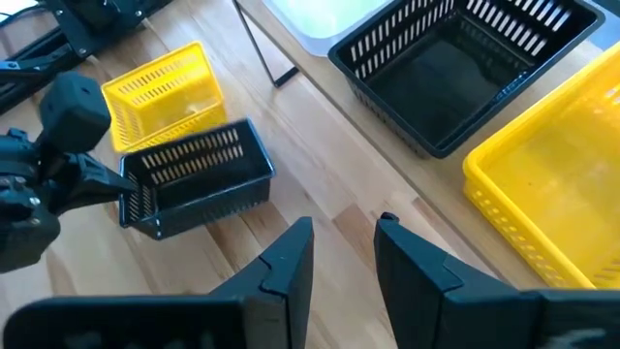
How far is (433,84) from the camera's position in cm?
27.0

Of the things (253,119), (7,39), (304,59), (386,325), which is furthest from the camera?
(7,39)

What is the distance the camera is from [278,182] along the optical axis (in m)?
0.42

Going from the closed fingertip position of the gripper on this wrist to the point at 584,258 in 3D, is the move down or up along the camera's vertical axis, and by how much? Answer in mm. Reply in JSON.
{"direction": "down", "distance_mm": 37}

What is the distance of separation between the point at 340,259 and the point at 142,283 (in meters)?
0.25

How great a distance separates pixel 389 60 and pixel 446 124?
0.245 feet

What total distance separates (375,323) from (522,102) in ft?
0.87

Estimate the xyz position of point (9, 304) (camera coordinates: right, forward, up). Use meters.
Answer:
(-0.398, 0.406, -0.167)

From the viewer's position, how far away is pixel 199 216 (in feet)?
1.10

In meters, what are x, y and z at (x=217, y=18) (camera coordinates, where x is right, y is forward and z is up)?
(-0.161, 0.514, 0.257)

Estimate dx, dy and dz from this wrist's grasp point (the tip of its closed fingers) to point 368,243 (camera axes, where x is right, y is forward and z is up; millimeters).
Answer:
(53, 271, -63)

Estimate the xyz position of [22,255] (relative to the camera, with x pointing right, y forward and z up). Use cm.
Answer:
(-19.5, 20.8, -5.3)

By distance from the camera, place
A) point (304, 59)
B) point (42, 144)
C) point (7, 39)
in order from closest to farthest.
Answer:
1. point (42, 144)
2. point (304, 59)
3. point (7, 39)

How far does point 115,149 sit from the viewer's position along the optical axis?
1.278ft

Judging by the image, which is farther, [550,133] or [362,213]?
[362,213]

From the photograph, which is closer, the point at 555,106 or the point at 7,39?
the point at 555,106

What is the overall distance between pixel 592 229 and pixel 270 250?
0.24m

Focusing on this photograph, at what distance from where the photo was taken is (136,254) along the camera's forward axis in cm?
40.8

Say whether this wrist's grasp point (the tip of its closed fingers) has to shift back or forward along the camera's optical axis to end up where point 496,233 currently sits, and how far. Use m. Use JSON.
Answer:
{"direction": "forward", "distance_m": 0.116}

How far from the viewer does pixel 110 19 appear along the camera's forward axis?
1.656ft

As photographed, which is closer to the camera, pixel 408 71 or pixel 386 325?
pixel 408 71

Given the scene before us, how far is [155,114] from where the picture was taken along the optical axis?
0.47 m

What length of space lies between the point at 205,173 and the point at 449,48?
11.84 inches

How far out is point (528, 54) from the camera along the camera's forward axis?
261 mm

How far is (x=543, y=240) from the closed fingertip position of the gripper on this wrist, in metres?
0.12

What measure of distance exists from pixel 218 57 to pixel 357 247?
355 mm

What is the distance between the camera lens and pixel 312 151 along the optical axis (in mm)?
424
